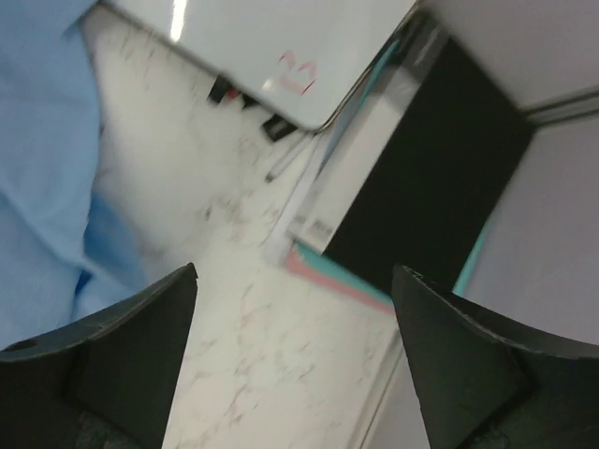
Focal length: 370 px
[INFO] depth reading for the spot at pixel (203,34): 33.8 centimeters
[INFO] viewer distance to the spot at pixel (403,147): 43.4 centimeters
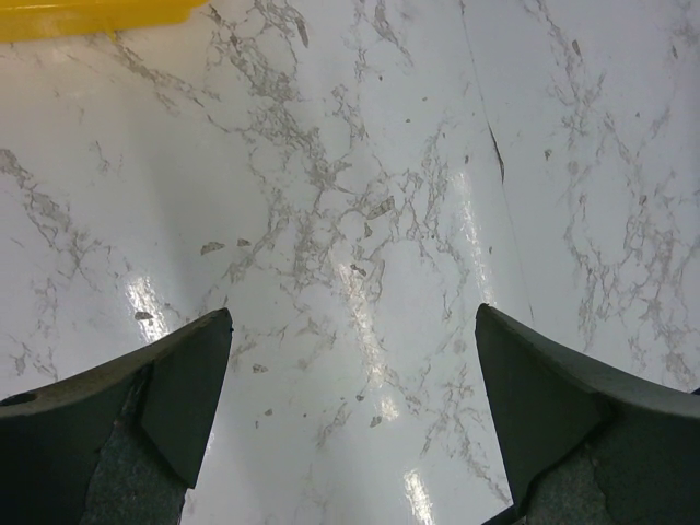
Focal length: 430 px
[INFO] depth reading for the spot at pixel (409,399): 34.8 centimeters
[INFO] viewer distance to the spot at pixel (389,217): 33.0 centimeters
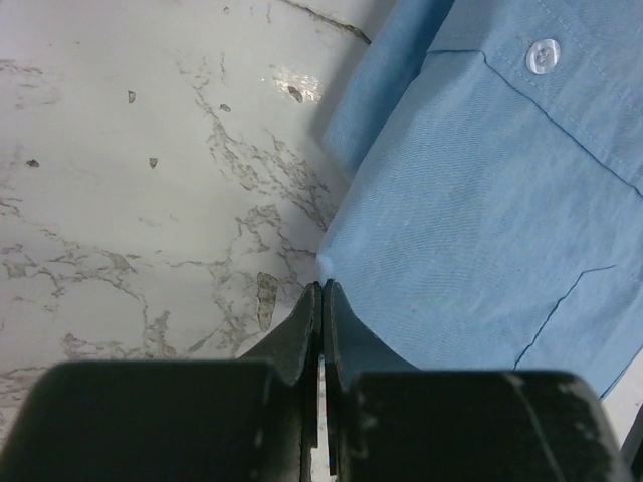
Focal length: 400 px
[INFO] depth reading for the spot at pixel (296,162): 16.0 centimeters
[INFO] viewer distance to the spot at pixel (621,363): 26.0 centimeters
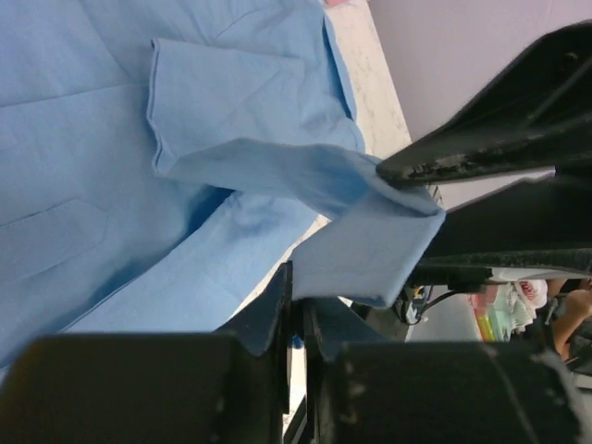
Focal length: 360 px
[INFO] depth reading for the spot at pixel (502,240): 10.0 centimeters
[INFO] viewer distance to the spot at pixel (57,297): 19.4 centimeters
